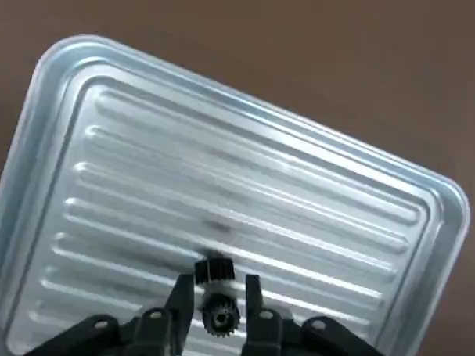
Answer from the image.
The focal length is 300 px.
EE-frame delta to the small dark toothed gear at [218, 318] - Left: 2mm, down: 23mm, forward: 13mm.
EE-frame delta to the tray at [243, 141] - Right: 12mm, up: 77mm, forward: 24mm.
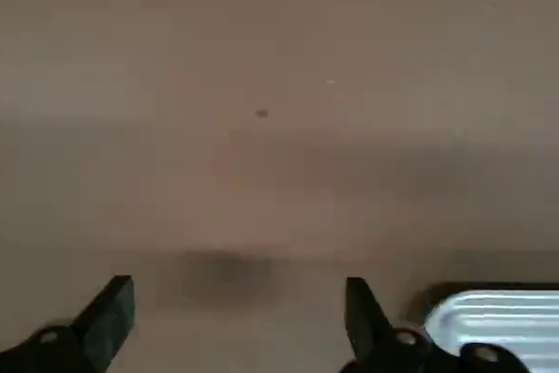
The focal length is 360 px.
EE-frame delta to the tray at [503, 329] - Right: 145mm, down: 49mm, forward: 45mm.
